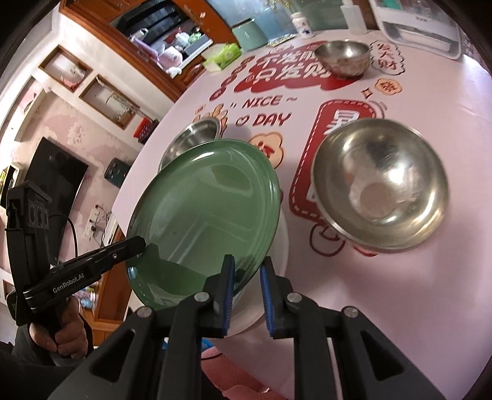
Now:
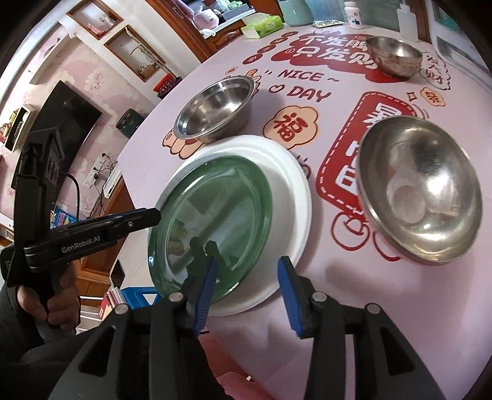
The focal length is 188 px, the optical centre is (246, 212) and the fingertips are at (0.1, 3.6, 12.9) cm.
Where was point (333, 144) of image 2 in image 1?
[299, 163]
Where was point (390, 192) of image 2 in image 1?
[354, 196]
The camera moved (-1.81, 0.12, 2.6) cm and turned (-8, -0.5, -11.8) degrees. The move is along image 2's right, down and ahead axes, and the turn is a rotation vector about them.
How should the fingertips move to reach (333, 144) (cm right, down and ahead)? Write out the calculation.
Match in image 1: (299, 163)
Lens distortion: too large to triangulate
Estimated depth ≈ 19.8 cm
Right of the camera ≈ 10.4 cm
Down from the camera ≈ -8.1 cm
From the fingertips = (right, down, depth) - fingertips = (10.4, -8.1, 19.8) - (0.1, 3.6, 12.9) = (10.3, -11.7, 6.9) cm
Would closing now pinch that exact spot? no
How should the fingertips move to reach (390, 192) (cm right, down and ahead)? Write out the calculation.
Match in image 1: (354, 196)
Lens distortion: too large to triangulate
Estimated depth ≈ 12.3 cm
Right of the camera ≈ 12.1 cm
Down from the camera ≈ -1.6 cm
From the fingertips = (right, down, depth) - fingertips = (12.1, -1.6, 12.3) - (0.1, 3.6, 12.9) = (12.0, -5.2, -0.6) cm
Would closing now pinch that exact spot? no
